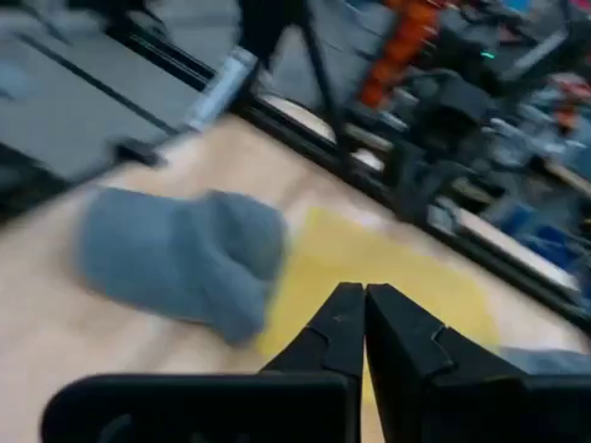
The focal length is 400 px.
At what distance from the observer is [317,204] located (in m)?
0.569

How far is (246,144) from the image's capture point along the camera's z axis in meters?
0.611

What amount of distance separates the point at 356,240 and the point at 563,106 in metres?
1.638

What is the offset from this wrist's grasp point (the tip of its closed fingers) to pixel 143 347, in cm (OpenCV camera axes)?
(-14.0, 8.2, 22.0)

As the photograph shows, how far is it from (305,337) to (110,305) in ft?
1.046

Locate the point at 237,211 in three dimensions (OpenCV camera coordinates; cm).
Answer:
(-5.9, -1.1, 41.3)

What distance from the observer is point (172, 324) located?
35.3 centimetres

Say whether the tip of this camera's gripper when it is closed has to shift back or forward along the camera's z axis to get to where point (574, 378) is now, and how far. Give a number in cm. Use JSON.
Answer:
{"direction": "back", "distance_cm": 7.5}

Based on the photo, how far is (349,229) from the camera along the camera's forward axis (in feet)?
1.803

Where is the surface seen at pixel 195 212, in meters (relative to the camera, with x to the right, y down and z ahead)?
(-0.092, -0.009, 0.376)

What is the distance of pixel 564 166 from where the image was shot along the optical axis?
1709mm

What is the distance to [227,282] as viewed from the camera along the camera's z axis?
342 mm

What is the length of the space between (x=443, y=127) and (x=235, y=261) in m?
0.238

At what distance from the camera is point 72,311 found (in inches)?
12.88

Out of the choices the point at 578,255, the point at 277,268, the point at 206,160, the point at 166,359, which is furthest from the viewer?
the point at 578,255

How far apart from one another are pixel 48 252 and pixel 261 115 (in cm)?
40.1

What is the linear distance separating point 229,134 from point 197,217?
27.1 cm

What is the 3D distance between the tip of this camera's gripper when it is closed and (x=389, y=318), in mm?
32

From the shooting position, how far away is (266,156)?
60.8 centimetres

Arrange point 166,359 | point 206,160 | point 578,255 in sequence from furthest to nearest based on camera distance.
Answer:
point 578,255
point 206,160
point 166,359

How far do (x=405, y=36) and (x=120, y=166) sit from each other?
1878mm

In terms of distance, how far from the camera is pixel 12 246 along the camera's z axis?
34.8cm

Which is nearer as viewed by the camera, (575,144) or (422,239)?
(422,239)

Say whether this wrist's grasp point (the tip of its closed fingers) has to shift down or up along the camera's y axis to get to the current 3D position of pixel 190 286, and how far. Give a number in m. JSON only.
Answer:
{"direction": "down", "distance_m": 0.037}

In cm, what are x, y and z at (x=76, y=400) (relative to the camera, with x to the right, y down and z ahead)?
(-1.9, 1.5, 3.5)

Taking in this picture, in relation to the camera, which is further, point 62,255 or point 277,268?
point 277,268

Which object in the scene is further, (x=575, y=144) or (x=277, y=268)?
(x=575, y=144)
